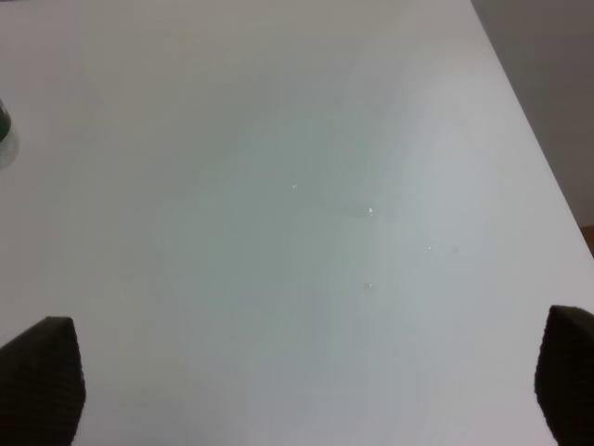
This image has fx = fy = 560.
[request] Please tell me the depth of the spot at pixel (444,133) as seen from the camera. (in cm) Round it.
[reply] ~49 cm
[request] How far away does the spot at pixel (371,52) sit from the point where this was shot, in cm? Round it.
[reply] ~56 cm
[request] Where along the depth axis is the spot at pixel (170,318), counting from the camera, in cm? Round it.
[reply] ~36 cm
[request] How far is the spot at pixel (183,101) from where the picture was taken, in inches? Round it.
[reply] ~19 in
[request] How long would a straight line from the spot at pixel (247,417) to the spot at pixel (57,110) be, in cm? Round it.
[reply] ~31 cm
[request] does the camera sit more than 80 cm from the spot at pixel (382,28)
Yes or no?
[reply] No
